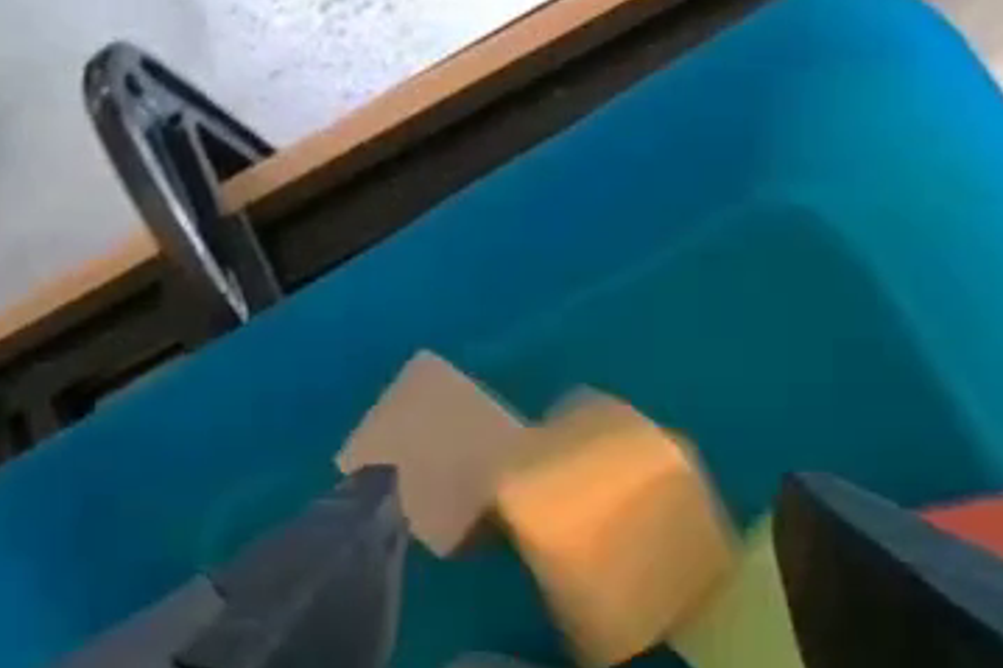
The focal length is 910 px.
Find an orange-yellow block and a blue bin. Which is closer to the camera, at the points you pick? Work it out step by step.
Orange-yellow block: at (621, 532), depth ~ 15.6 cm
Blue bin: at (794, 252), depth ~ 19.2 cm
Depths: 15.6 < 19.2
Answer: orange-yellow block
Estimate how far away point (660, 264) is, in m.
0.197
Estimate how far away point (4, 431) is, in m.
0.216
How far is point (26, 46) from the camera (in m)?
1.331
